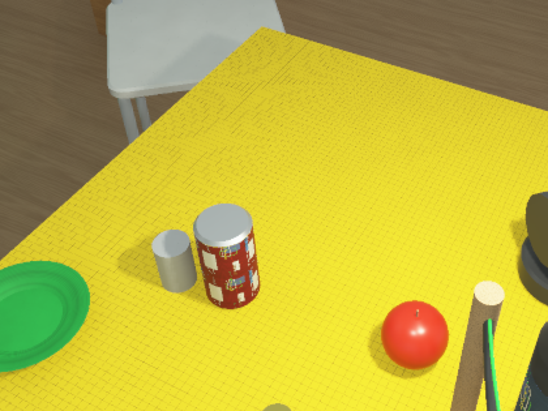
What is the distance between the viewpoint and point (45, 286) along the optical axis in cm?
93.1

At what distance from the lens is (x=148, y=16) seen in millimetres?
1918

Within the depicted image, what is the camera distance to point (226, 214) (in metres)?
0.834

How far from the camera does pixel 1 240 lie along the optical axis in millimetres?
2032

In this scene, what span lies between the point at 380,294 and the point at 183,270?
0.785ft

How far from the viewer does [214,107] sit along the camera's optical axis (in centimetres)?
116.7

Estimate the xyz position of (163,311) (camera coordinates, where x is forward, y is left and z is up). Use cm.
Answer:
(89.9, 13.0, -12.6)

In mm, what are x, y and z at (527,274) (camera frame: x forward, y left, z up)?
(860, -307, -85)

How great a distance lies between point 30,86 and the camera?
2511 millimetres

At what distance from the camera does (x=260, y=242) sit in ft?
3.163

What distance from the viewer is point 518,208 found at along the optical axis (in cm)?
97.4
